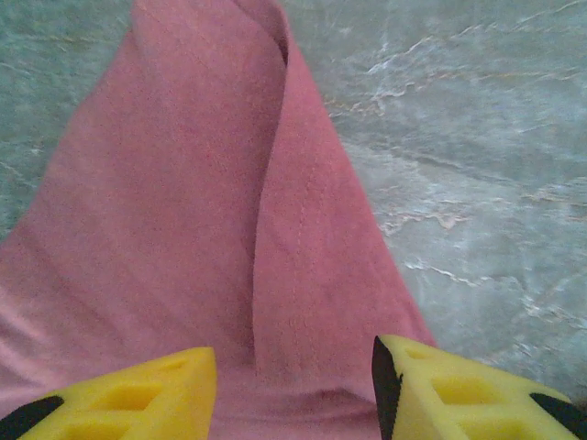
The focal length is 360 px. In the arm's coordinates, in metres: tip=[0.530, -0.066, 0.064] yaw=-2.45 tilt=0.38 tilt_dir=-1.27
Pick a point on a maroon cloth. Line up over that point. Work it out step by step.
Maroon cloth: at (198, 215)
Spot straight below the gripper: (277, 301)
Offset right in the image ~ -0.028 m
Offset up in the image ~ 0.032 m
Image right, in the arm's axes = (cos(yaw), sin(yaw)) = (cos(-2.45), sin(-2.45)) = (-0.770, -0.638)
Image up, in the arm's axes = (-sin(yaw), cos(yaw)) = (0.638, -0.770)
Move = offset right * image right + offset up * image up = -0.028 * (-0.770, -0.638) + 0.032 * (0.638, -0.770) = (0.042, -0.007) m
New position = tip + move = (0.530, -0.066) + (0.042, -0.007) = (0.572, -0.073) m
Distance to move = sqrt(0.042**2 + (-0.007)**2) = 0.043 m
Lined up to begin with (within 0.02 m)? 0.043 >= 0.02, so no
